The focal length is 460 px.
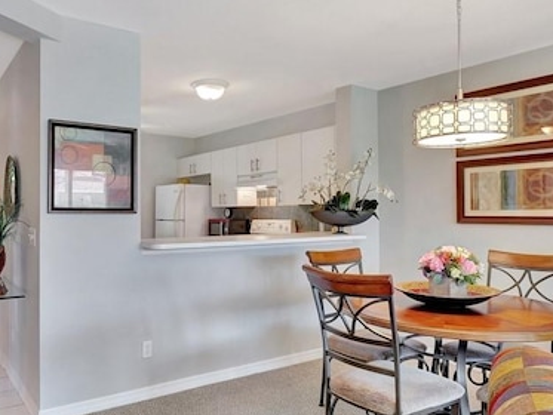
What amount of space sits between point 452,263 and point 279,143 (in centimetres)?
315

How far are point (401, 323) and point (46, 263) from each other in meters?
1.94

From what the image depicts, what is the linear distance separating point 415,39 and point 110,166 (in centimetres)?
225

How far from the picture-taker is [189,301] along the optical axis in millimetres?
3178

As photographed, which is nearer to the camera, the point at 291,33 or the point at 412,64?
the point at 291,33

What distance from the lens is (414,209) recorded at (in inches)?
169

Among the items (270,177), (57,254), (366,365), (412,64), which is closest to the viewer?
(366,365)

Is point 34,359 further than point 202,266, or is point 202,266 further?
point 202,266

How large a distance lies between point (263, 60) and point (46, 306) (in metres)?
2.41

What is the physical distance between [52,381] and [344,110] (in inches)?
132

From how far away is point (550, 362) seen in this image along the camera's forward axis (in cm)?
110

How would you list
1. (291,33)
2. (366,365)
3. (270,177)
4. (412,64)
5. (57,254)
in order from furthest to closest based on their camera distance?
(270,177), (412,64), (291,33), (57,254), (366,365)

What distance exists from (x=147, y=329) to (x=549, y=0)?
122 inches

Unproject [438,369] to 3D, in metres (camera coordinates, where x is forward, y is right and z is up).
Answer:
(2.97, 0.97, -1.00)

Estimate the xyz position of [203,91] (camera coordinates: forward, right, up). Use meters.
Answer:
(4.12, -0.67, 1.05)

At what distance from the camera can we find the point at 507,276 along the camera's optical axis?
3.55 metres

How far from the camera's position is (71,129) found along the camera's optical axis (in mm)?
2657

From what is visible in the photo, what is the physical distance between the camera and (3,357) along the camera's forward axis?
3377 mm

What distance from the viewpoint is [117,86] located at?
2863mm

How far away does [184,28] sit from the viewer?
2957 millimetres

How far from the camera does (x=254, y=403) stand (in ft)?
9.69

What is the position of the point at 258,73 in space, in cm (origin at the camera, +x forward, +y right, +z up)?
(400, -17, 115)

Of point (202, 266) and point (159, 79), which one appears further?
point (159, 79)
